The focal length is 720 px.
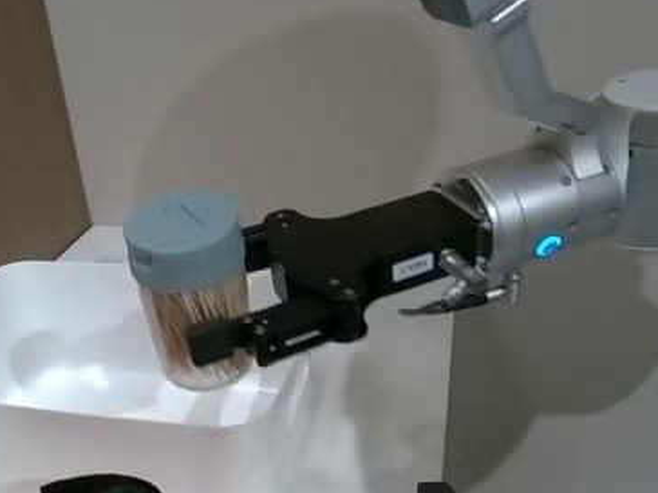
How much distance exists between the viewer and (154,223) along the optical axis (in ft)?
1.118

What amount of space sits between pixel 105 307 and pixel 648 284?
23.69 inches

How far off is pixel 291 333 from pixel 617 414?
2.481 ft

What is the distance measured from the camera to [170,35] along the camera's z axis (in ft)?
2.620

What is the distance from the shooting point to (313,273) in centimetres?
32.0

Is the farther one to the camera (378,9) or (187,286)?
(378,9)

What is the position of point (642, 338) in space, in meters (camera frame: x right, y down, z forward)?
(0.366, 0.110, 0.879)

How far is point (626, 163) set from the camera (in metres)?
0.365

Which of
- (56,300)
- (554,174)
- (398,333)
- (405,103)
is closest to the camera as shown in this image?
(554,174)

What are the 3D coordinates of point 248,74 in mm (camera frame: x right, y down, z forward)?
(-91, -191, 803)

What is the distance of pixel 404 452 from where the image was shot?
560mm

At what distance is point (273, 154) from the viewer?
33.10 inches

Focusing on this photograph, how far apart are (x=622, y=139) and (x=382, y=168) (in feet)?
1.547

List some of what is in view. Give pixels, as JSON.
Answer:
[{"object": "white box", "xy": [24, 405]}]

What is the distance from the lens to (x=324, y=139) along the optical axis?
822 millimetres

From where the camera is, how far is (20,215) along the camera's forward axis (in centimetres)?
79.2

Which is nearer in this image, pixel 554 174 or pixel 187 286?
pixel 187 286

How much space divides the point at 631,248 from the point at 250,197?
54.3 cm
